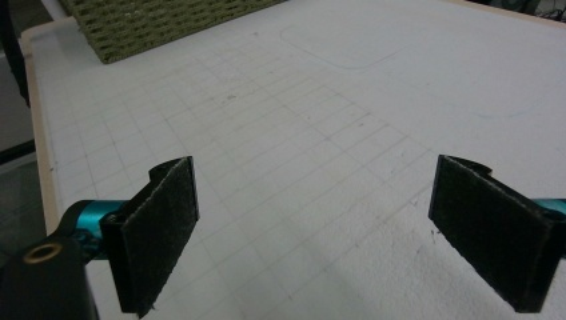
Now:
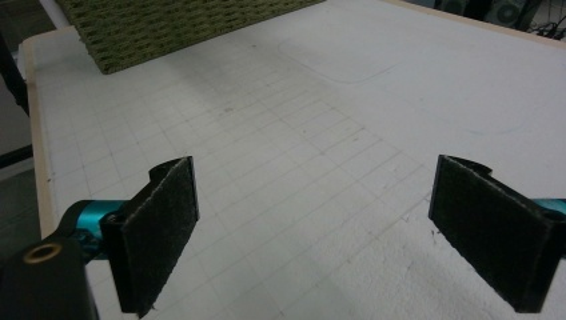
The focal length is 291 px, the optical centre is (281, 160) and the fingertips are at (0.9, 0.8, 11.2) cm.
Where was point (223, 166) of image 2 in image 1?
[227, 153]
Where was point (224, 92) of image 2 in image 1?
[227, 80]
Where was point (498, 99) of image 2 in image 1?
[506, 82]
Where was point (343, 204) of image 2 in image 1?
[350, 189]
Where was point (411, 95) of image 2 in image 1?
[417, 79]
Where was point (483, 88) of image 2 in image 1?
[490, 72]
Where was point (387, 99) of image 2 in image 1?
[393, 84]
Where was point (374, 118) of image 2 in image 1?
[380, 103]
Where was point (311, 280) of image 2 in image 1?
[319, 265]
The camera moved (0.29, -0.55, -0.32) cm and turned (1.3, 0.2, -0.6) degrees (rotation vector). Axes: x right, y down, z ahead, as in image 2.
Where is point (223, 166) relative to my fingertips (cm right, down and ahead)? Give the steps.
Match in image 1: (227, 153)
Lens distortion: small
Without the rotation = (227, 153) rotated by (-1.3, -0.2, 0.6) degrees = (226, 159)
Parallax in y = 159 − 166 = -7 px, too small to triangulate
Depth ≈ 23.3 cm
Right of the camera = (x − centre x) × depth ÷ focal length = (223 − 281) × 23.3 ÷ 291 = -4.6 cm
Down from the camera = (y − centre y) × depth ÷ focal length = (166 − 160) × 23.3 ÷ 291 = 0.5 cm
Offset = (right, down, depth) − fingertips = (-4.6, 0.5, 23.3) − (0.9, 0.8, 11.2) = (-5.5, -0.3, 12.1) cm
Between the fingers? no
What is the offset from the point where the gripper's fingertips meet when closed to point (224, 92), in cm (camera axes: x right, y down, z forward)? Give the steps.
Match in image 1: (227, 80)
Lens distortion: small
Without the rotation = (227, 80) rotated by (-1.3, -0.2, 0.6) degrees = (227, 86)
Parallax in y = 86 − 92 = -6 px, too small to triangulate
Depth ≈ 31.2 cm
Right of the camera = (x − centre x) × depth ÷ focal length = (224 − 281) × 31.2 ÷ 291 = -6.1 cm
Down from the camera = (y − centre y) × depth ÷ focal length = (92 − 160) × 31.2 ÷ 291 = -7.3 cm
Offset = (right, down, depth) − fingertips = (-6.1, -7.3, 31.2) − (0.9, 0.8, 11.2) = (-7.0, -8.1, 20.0) cm
Between the fingers? no
